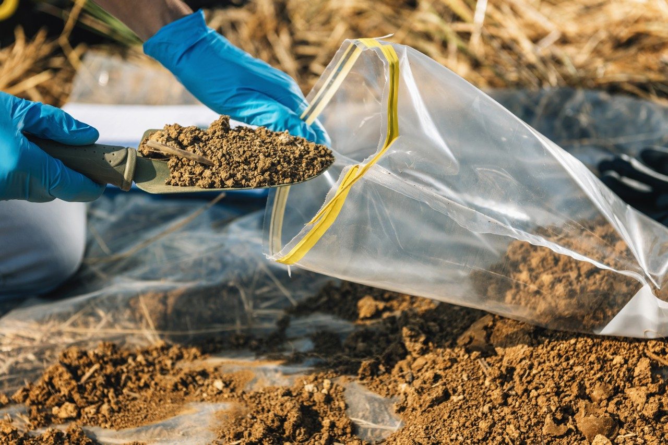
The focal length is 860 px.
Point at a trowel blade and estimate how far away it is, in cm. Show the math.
Pixel: (162, 172)
Opposite edges: (135, 171), (319, 175)
Size in the image = √((319 − 135)² + (175 − 171)²) = 184 px
Actual size ≈ 14.6 cm
Distance = focal length × actual size / size in the image = 860 × 14.6 / 184 = 68.2 cm
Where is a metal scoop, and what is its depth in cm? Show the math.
Pixel: (122, 166)
Opposite edges: (26, 135), (317, 176)
Size in the image = √((317 − 26)² + (176 − 135)²) = 294 px
Actual size ≈ 23.1 cm
Distance = focal length × actual size / size in the image = 860 × 23.1 / 294 = 67.6 cm
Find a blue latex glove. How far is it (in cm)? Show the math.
Pixel: (230, 77)
Opposite edges: (157, 32), (328, 139)
Size in the image = √((328 − 157)² + (139 − 32)²) = 202 px
Actual size ≈ 18.2 cm
Distance = focal length × actual size / size in the image = 860 × 18.2 / 202 = 77.5 cm
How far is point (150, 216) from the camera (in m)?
0.92
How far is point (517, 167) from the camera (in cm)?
68.7
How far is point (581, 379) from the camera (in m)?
0.66
